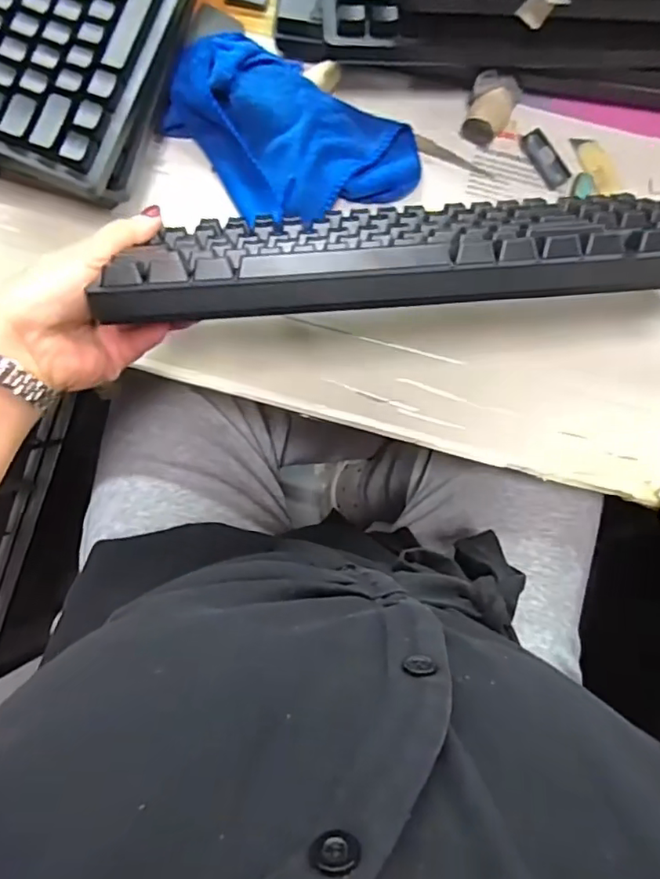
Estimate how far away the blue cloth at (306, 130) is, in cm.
44.5
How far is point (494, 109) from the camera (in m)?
0.450
